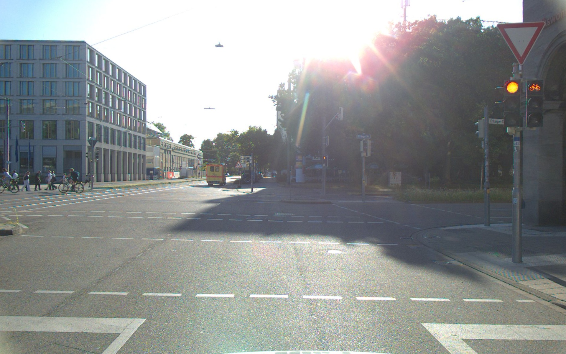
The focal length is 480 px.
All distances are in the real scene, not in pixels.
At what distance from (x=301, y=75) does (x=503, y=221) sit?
123 feet

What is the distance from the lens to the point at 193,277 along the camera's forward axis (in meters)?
7.30

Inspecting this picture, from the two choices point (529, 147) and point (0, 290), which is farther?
point (529, 147)

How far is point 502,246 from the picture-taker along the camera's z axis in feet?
34.3

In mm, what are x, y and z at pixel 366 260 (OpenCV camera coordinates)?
(1508, 1579, 9102)

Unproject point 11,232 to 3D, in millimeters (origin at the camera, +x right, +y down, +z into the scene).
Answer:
(-6489, 1310, 11181)

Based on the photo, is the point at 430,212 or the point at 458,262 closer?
the point at 458,262

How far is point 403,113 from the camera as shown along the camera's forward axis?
1645 inches

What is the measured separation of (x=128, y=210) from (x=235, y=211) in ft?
13.8

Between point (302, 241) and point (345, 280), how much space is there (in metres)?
4.23

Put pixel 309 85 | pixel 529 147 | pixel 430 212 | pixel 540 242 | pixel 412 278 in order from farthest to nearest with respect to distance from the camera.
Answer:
pixel 309 85
pixel 430 212
pixel 529 147
pixel 540 242
pixel 412 278

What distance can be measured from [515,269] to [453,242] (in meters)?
3.12

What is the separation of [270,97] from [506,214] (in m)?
36.5

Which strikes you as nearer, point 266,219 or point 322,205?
point 266,219

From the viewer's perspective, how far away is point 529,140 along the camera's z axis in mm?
14297

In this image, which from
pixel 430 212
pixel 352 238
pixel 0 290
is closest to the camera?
pixel 0 290

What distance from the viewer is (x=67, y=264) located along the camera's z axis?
7989 mm

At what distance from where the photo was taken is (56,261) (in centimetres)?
834

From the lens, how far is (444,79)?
4241cm

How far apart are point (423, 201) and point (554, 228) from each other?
11.7 meters

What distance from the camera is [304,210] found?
20.4 m

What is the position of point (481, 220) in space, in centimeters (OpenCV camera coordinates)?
(689, 157, 1693)

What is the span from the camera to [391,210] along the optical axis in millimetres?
20387
